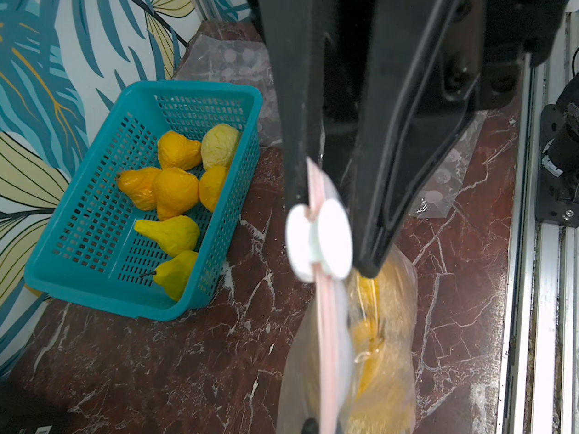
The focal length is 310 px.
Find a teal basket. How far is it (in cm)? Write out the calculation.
Position in the image: (93, 260)
Edges: (109, 311), (186, 82)
Apparent size = √((186 - 109)² + (311 - 82)²) = 242 px
Physical size ≈ 36.1 cm
Distance = focal length × physical size / apparent size = 310 × 36.1 / 242 = 46.2 cm
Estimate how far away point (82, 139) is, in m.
0.559
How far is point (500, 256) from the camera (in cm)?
43.7
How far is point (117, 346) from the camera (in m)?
0.479
